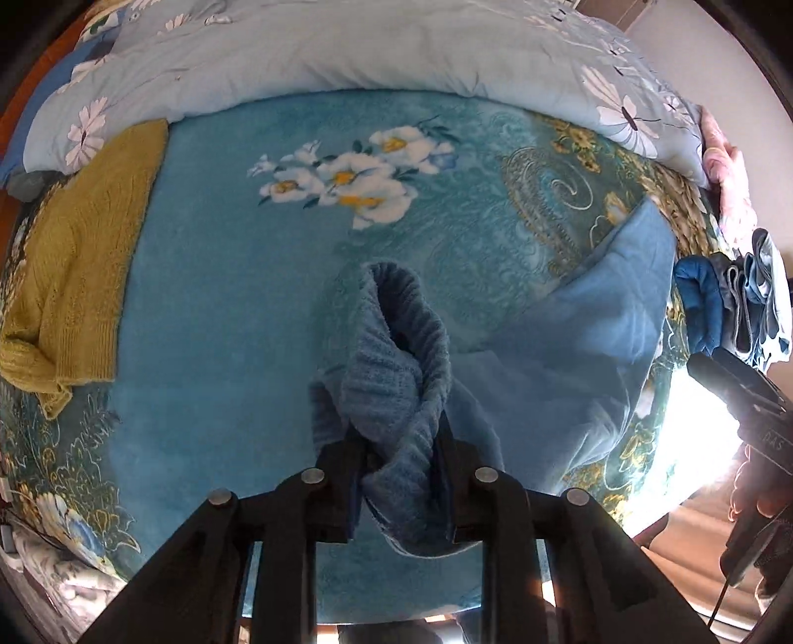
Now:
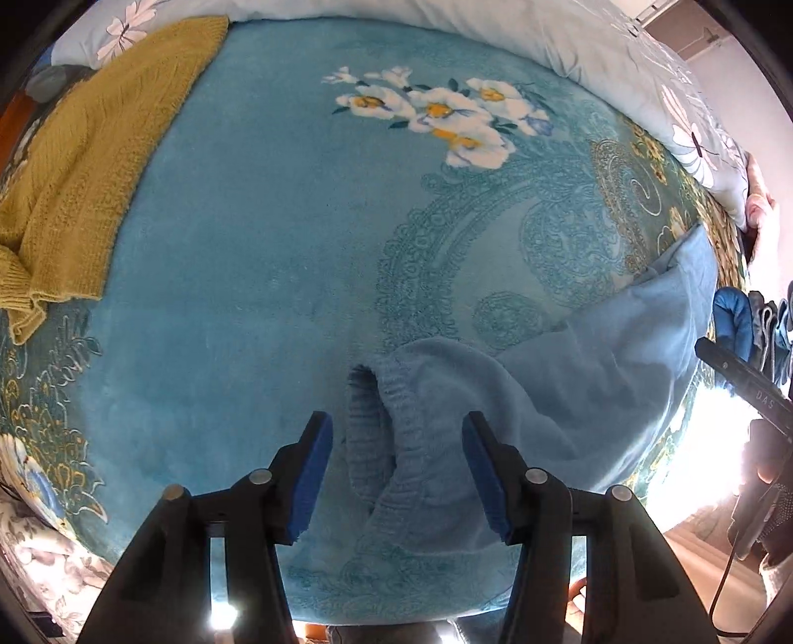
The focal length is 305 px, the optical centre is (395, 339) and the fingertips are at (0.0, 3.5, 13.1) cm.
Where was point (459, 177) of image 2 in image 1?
[365, 238]
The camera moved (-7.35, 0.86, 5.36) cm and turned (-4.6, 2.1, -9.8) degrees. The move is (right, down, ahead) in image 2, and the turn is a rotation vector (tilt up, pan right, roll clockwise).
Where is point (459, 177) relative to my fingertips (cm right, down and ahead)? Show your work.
Match in image 1: (365, 238)
Lens distortion: too large to triangulate
Estimated depth: about 22.4 cm
Right of the camera: about 5.4 cm
Down from the camera: about -13.5 cm
Offset = (right, down, depth) - fingertips = (5.4, -13.5, 22.4) - (0.0, 3.5, 13.1) = (5.4, -17.0, 9.3) cm
Between the fingers? no
